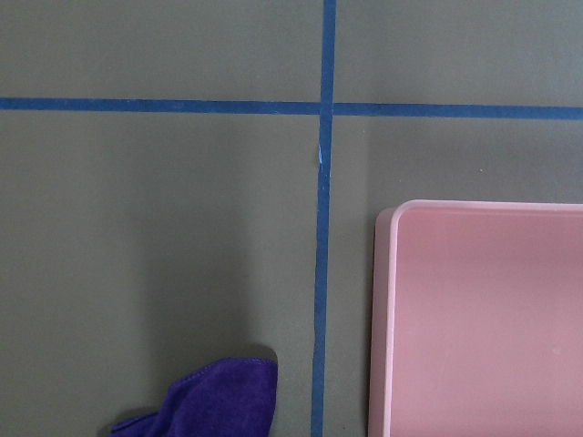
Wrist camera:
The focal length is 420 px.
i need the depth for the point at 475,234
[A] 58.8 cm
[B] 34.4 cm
B

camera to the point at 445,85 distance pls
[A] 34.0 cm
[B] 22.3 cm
A

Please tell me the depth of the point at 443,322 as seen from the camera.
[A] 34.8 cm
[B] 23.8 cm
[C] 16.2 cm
A

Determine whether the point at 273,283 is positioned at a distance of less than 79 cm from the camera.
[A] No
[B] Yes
B

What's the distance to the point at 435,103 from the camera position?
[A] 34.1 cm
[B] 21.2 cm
A

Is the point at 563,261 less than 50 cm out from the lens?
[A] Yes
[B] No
A

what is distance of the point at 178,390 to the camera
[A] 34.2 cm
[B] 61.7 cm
A

